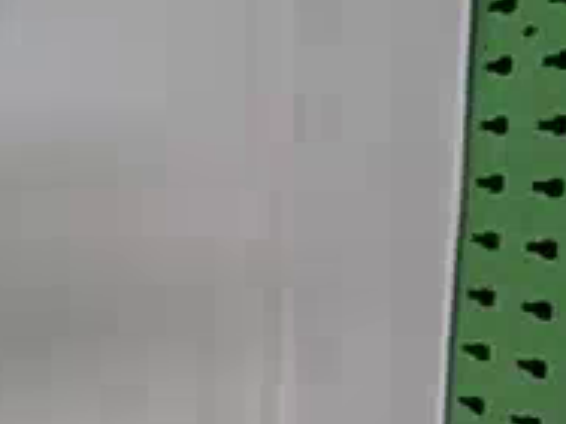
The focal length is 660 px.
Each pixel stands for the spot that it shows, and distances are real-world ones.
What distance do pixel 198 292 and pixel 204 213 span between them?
54mm

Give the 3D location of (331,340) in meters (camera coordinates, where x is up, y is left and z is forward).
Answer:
(-0.103, -0.036, 0.535)

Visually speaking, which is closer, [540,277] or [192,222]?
[192,222]

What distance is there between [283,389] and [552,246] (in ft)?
0.817

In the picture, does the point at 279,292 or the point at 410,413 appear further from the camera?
the point at 410,413

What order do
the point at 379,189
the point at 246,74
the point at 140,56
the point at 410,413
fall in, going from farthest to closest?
the point at 410,413
the point at 379,189
the point at 246,74
the point at 140,56

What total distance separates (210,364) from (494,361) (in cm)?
27.5

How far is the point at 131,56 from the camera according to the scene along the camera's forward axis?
1.280 feet

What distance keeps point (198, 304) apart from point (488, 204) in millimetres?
291

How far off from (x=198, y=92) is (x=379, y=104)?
0.176 m

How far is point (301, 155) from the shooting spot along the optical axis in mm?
492

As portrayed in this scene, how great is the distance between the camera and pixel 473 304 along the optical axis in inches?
24.24

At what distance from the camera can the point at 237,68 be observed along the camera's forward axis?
44.4 centimetres

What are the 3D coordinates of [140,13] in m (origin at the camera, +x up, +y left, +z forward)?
(0.121, 0.087, 0.392)

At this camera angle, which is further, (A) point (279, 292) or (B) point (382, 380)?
(B) point (382, 380)

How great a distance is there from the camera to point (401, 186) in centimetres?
57.0

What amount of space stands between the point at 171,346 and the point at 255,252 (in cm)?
9.1

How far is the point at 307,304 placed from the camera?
0.512 m

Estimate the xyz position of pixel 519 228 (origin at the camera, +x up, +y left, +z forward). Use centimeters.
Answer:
(-1.4, -19.2, 58.6)

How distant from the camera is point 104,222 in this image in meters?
0.389

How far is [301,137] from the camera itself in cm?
49.0

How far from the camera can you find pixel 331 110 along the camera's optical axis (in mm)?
508

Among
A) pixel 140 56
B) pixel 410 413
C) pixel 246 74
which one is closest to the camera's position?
pixel 140 56
